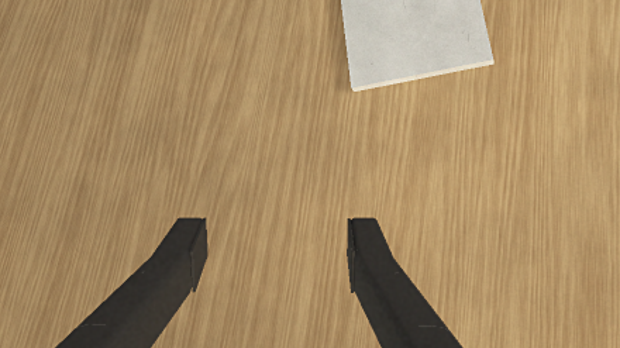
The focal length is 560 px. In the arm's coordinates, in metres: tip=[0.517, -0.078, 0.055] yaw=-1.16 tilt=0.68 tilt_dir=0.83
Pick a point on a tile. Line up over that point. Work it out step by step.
Tile: at (413, 17)
Going straight down, the gripper lands at: (379, 263)
Error right in the picture ≈ 0.026 m
Error up in the picture ≈ 0.126 m
Picture right, in the arm's axes = (cos(yaw), sin(yaw)) = (cos(-1.16), sin(-1.16)) = (0.399, -0.917)
Picture up, in the arm's axes = (-sin(yaw), cos(yaw)) = (0.917, 0.399)
Move = error right · picture right + error up · picture up = 0.026 · (0.399, -0.917) + 0.126 · (0.917, 0.399) = (0.126, 0.026) m
New position = tip + move = (0.517, -0.078) + (0.126, 0.026) = (0.643, -0.052) m
Length of the move = √(0.126² + 0.026²) = 0.129 m
Lined up before the move (within 0.02 m)? 0.129 ≥ 0.02, so no
